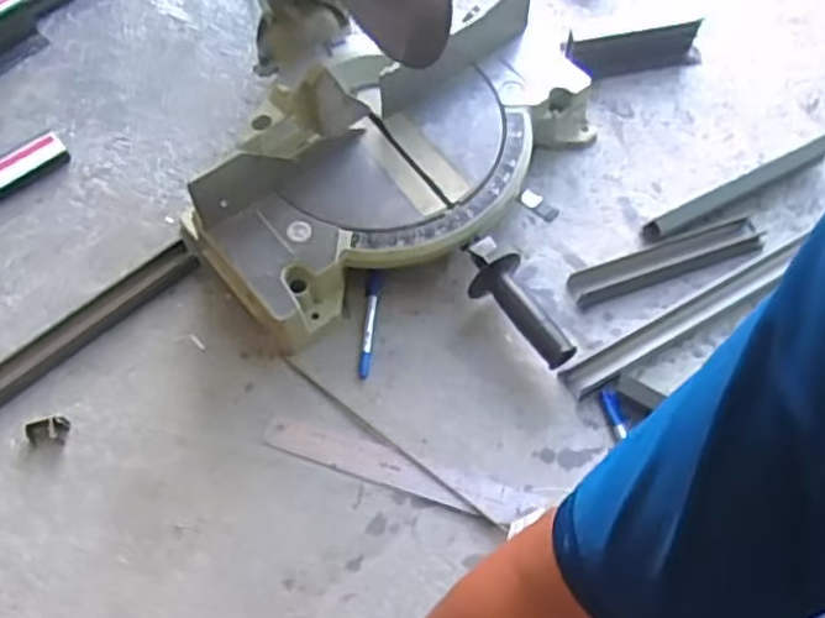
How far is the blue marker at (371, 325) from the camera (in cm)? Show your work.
Edges: (375, 270), (361, 380)
True size across the view ≈ 11.7 cm
Size in pixels = √((375 − 361)² + (380 − 270)²) = 111 px
Focal length ≈ 790 px
Depth = focal length × true size ÷ size in pixels = 790 × 11.7 ÷ 111 = 83.3 cm
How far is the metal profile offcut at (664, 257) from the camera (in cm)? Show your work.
Edges: (569, 293), (756, 230)
True size across the view ≈ 21.8 cm
Size in pixels = √((756 − 569)² + (293 − 230)²) = 197 px
Depth = focal length × true size ÷ size in pixels = 790 × 21.8 ÷ 197 = 87.4 cm
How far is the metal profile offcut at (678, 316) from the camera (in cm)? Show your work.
Edges: (559, 378), (808, 234)
True size across the view ≈ 30.5 cm
Size in pixels = √((808 − 559)² + (378 − 234)²) = 288 px
Depth = focal length × true size ÷ size in pixels = 790 × 30.5 ÷ 288 = 83.7 cm
